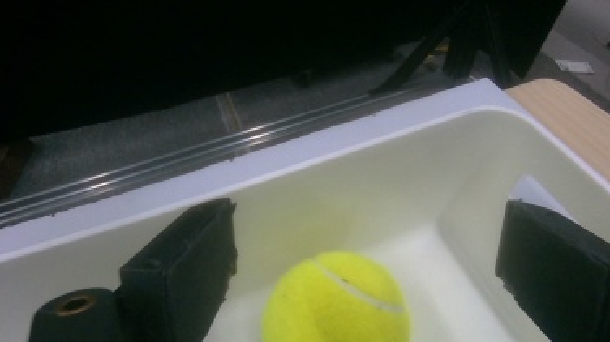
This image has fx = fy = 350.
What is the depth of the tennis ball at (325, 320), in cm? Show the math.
Physical size ≈ 6.3 cm
Edges: (263, 320), (409, 320)
Size in pixels = 409 - 263 = 146 px
Distance = focal length * physical size / size in pixels = 350 * 6.3 / 146 = 15.1 cm
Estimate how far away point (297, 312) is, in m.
0.14
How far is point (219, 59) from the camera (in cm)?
107.9
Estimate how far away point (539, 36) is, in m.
1.18
